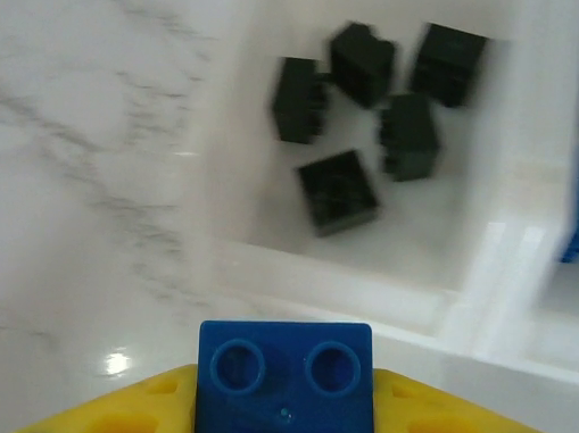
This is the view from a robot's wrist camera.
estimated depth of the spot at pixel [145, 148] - 10.2 in
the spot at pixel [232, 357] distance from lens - 3.1 in
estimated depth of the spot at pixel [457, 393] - 7.7 in
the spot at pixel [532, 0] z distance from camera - 6.5 in
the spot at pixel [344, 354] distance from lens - 3.1 in
